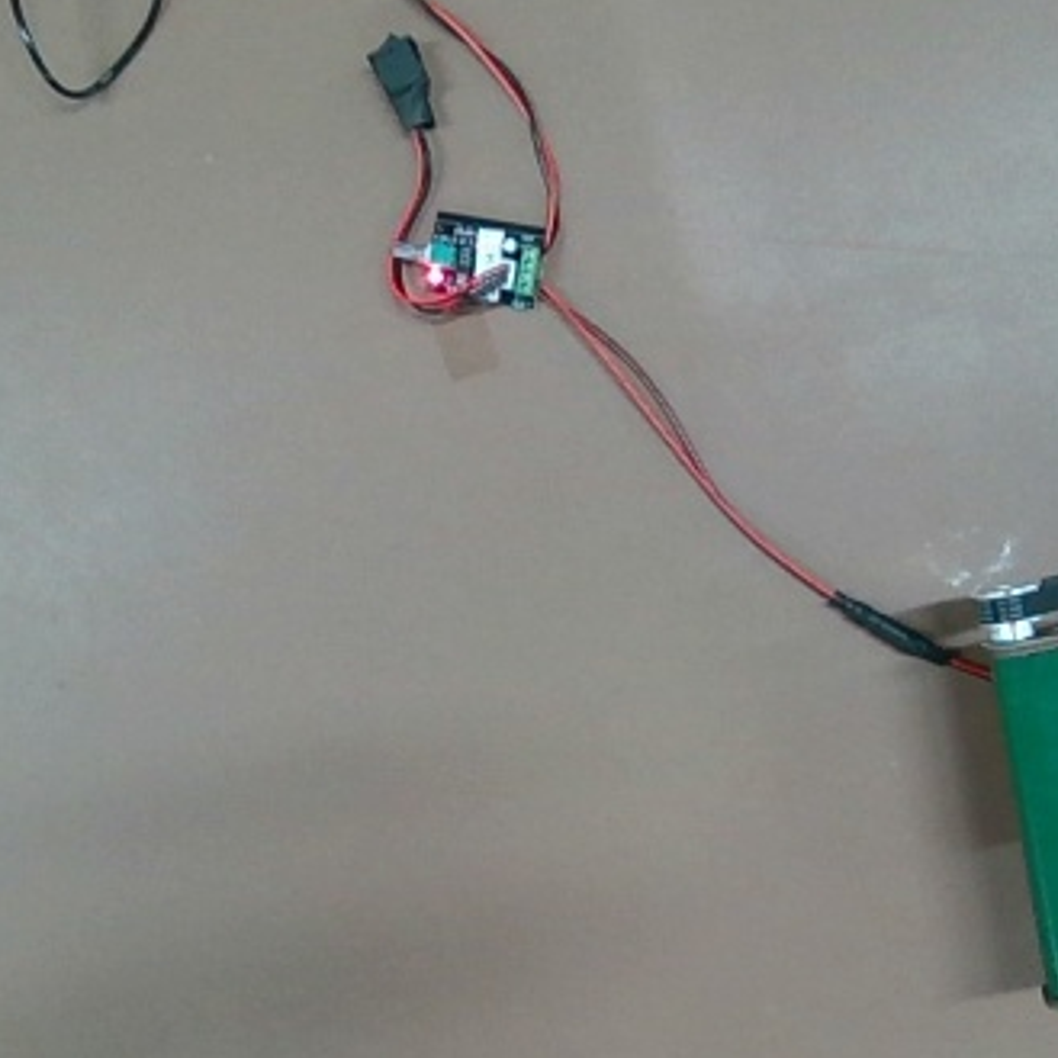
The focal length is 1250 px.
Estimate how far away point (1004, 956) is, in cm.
58.8
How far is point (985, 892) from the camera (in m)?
0.584
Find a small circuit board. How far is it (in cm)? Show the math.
Location: (490, 258)
Edge pixels: (428, 252), (539, 269)
Size in the image = sqrt((539 - 428)^2 + (269 - 252)^2) = 112 px
Real size ≈ 4.9 cm
Distance = focal length * real size / size in the image = 1250 * 4.9 / 112 = 54.7 cm
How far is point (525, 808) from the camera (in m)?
0.590
